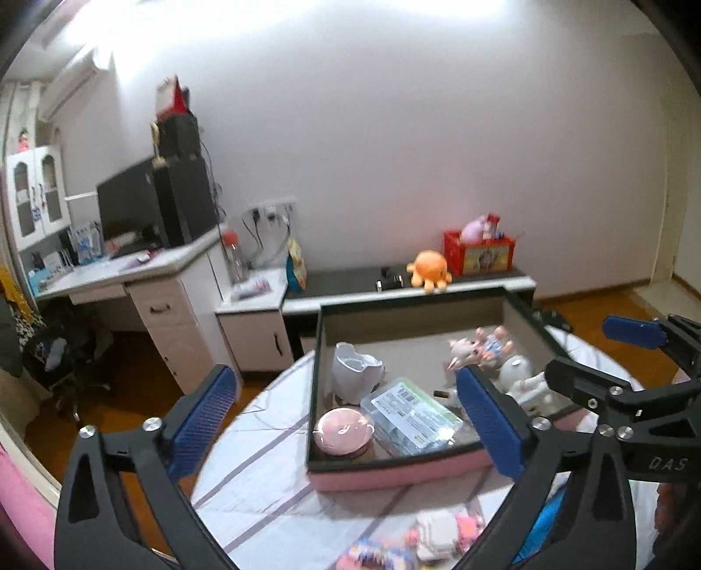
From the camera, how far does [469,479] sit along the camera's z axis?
0.177 meters

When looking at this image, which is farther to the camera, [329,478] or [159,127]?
[159,127]

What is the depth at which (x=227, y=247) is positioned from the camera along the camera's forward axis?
1.193 meters

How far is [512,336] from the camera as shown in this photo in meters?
0.330

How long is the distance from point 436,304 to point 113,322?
7.871ft

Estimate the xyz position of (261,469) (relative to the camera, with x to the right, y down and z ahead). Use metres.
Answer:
(-0.079, 0.173, 0.207)

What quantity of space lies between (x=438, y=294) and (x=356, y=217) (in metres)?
0.983

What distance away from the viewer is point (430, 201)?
1.240 m

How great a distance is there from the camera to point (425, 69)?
0.932 metres

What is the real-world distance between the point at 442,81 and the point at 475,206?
0.677 m

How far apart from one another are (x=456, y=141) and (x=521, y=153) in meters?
0.416

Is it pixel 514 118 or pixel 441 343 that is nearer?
pixel 441 343

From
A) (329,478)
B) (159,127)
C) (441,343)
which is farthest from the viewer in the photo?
(159,127)

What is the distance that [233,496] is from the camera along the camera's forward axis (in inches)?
6.99

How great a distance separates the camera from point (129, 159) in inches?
41.87

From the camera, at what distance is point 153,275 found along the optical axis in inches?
32.27

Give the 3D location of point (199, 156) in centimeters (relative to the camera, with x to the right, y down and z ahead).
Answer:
(-67.8, -61.9, 102.2)

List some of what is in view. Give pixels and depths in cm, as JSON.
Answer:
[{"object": "monitor", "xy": [131, 210], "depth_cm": 104.2}, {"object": "round pink tin", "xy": [343, 432], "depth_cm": 19.1}, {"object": "green label", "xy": [412, 415], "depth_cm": 21.9}, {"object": "striped cloth", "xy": [263, 460], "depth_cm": 21.7}, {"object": "white vase", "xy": [354, 373], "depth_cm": 25.7}, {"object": "doll", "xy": [478, 348], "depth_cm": 27.7}]
